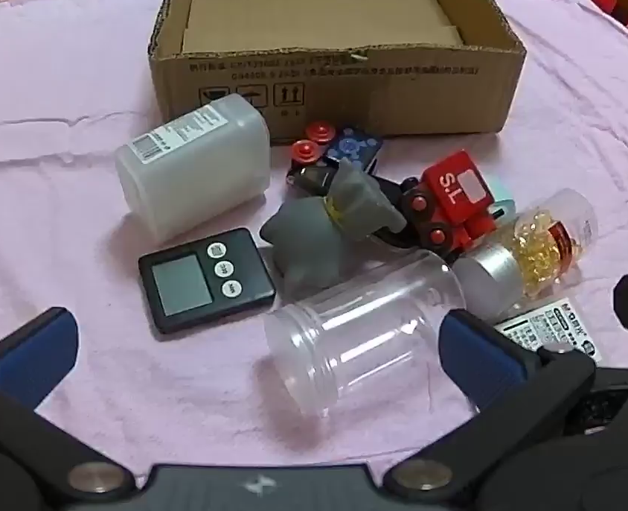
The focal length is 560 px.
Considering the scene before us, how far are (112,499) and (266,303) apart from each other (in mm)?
246

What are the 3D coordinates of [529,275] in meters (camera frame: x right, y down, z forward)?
(0.117, 0.013, 0.287)

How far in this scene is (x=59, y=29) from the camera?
460 millimetres

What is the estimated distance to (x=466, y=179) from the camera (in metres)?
0.30

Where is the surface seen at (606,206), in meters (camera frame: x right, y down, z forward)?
(0.216, -0.029, 0.367)

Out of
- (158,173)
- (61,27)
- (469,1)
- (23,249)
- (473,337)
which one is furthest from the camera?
(61,27)

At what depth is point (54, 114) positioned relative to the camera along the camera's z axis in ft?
1.27

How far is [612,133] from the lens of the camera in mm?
409

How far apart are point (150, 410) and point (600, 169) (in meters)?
0.36

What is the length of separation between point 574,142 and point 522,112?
1.96 inches

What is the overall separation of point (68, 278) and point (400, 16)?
14.49 inches

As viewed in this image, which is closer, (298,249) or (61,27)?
(298,249)

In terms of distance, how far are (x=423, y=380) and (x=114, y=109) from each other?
0.967 ft

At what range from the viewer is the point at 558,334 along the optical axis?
0.29 metres

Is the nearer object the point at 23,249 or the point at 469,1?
the point at 23,249

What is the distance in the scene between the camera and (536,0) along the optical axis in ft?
1.76

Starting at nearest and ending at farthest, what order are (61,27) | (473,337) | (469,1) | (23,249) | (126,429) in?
(473,337)
(126,429)
(23,249)
(469,1)
(61,27)

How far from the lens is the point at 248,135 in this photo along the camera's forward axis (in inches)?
12.04

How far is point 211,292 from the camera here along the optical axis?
0.990 ft

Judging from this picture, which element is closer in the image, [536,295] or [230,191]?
[536,295]

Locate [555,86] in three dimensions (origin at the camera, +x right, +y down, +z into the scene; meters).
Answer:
(0.218, -0.142, 0.445)

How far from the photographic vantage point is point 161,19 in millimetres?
339

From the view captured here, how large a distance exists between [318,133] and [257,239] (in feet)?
0.26
